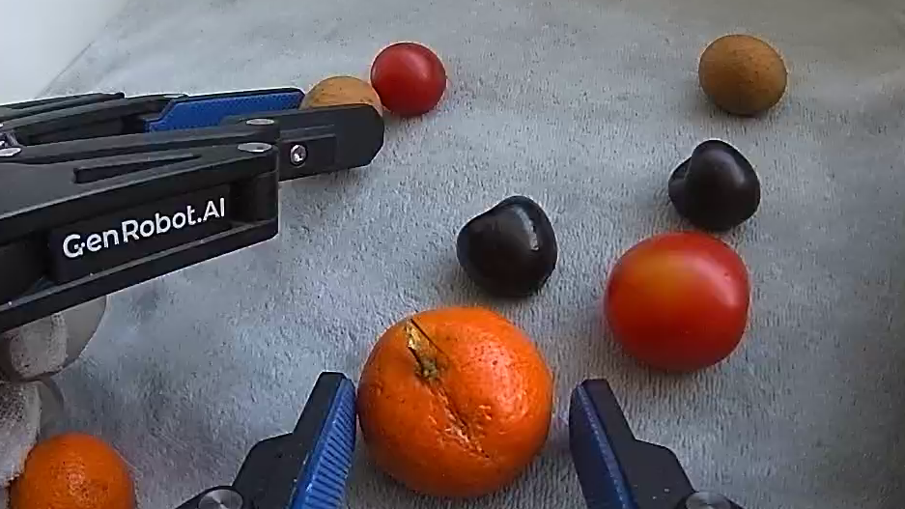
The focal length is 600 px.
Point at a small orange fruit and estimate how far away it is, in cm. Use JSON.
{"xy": [454, 400], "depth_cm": 11.2}
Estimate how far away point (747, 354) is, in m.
0.128
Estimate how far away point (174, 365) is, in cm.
15.7
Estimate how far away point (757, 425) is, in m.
0.118
